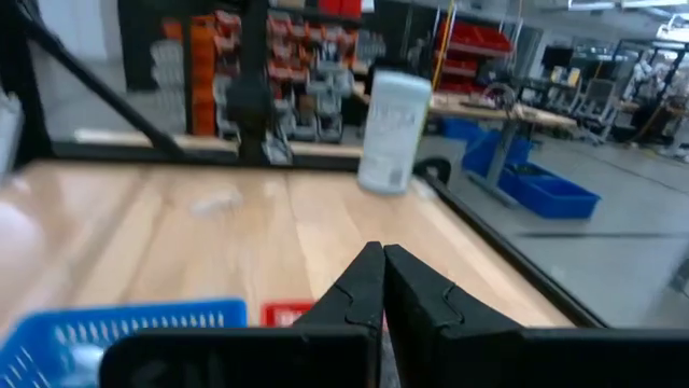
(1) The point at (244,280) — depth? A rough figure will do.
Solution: about 0.4 m
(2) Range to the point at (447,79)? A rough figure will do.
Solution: about 3.6 m
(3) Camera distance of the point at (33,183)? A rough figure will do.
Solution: about 0.5 m
